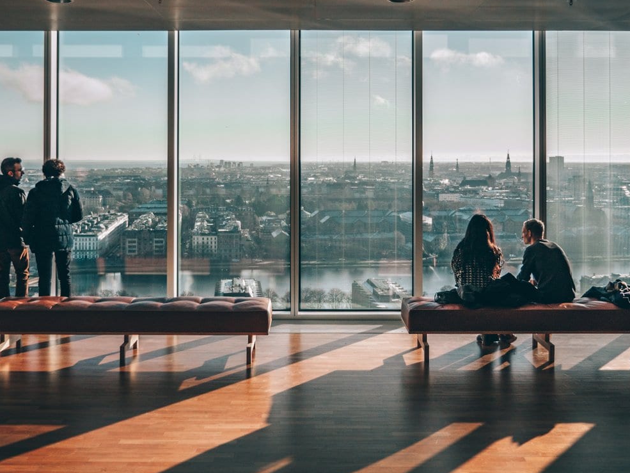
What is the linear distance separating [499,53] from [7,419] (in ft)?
19.7

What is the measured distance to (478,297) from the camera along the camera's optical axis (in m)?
6.41

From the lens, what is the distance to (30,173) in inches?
343

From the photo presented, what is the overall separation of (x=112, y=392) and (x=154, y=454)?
56.9 inches

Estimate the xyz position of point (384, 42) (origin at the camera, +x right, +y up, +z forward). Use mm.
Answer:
(730, 2044, 8497)

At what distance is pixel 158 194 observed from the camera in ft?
28.4

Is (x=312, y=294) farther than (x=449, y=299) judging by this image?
Yes

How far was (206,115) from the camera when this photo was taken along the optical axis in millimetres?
8587

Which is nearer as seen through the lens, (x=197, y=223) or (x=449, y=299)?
(x=449, y=299)

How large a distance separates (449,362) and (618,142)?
3.57 m

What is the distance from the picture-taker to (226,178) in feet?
28.3

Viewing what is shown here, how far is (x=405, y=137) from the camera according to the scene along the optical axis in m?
8.56

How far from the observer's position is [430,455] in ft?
14.2

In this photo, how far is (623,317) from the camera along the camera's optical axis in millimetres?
6294

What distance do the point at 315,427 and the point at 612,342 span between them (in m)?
3.73

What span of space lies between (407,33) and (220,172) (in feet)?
8.05

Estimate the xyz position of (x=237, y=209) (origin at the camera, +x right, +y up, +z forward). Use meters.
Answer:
(-0.82, 0.29, 8.65)

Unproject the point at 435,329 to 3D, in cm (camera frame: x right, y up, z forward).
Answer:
(95, -73, 638)

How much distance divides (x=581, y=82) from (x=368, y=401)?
15.7 ft

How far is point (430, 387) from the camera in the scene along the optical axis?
18.9 feet

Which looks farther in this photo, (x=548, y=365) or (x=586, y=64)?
(x=586, y=64)
